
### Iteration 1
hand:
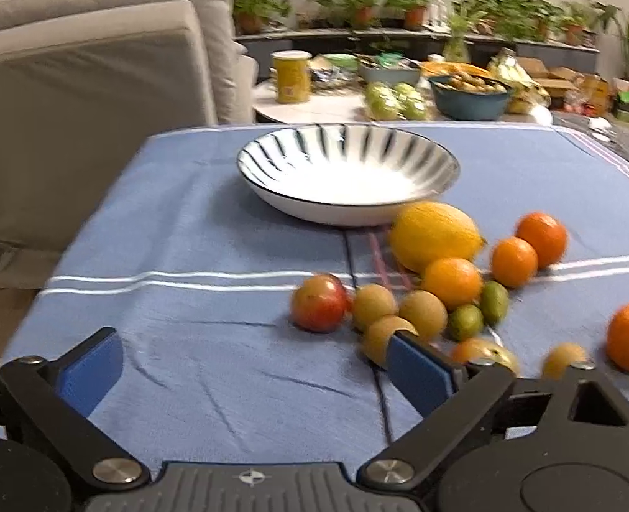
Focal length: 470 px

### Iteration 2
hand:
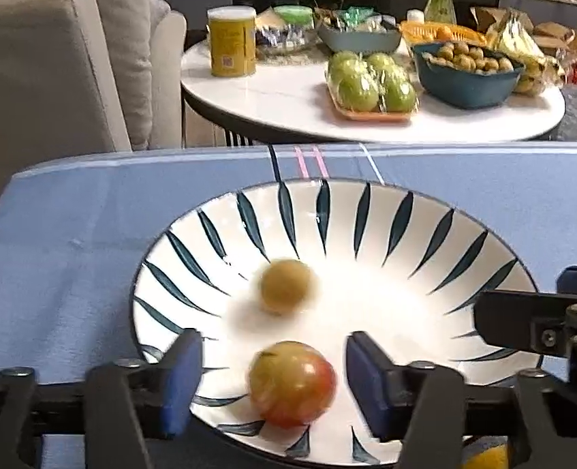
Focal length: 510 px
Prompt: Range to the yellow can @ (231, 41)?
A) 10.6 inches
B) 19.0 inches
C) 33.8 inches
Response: C

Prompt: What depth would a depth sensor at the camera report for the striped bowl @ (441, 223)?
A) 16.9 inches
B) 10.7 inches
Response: B

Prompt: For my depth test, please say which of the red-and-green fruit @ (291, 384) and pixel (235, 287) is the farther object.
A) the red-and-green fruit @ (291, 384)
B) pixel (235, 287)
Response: B

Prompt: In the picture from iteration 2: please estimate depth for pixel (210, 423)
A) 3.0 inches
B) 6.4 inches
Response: B

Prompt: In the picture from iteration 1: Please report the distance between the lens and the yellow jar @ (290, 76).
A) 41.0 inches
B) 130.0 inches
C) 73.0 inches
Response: A

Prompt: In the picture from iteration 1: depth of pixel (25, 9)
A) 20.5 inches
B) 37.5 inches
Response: A

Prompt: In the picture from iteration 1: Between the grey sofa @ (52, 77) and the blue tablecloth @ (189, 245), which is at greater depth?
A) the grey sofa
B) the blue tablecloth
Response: A

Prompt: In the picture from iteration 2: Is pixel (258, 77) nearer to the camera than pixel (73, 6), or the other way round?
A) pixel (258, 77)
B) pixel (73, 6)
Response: B

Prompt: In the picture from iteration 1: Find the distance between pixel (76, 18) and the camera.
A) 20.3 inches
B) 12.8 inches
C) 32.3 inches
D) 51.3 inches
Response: A

